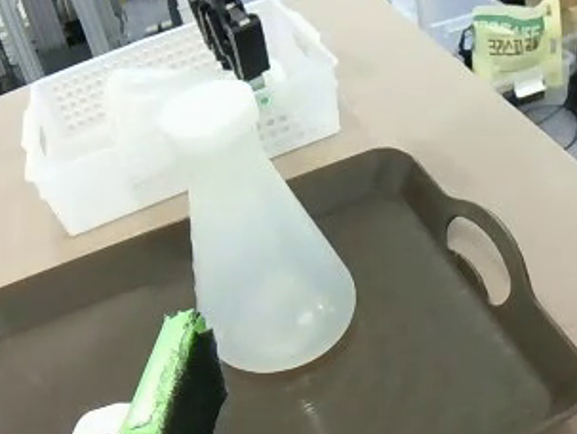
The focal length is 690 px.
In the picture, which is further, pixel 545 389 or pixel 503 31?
pixel 503 31

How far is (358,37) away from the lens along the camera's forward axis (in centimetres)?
77.8

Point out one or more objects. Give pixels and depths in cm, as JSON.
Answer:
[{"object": "tray", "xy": [416, 389], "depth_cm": 39.6}]

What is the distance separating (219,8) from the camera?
56.6 centimetres

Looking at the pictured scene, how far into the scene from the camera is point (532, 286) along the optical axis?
1.307ft

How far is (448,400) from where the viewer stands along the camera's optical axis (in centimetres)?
38.3

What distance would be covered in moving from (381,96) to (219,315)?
1.109ft

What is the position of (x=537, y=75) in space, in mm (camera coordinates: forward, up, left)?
(1970, 429, -754)

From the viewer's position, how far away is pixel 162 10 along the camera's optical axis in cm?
350.5

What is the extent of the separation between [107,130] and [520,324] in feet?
1.69

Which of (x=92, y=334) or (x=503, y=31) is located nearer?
(x=92, y=334)

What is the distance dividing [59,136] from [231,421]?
1.429ft

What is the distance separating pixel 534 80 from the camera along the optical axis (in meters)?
1.98

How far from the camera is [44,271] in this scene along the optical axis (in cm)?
52.8

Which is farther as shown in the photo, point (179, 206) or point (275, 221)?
point (179, 206)

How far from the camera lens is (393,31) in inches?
30.26

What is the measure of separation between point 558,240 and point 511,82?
1.65m

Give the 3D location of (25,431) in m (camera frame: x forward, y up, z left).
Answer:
(0.443, -0.149, 0.186)
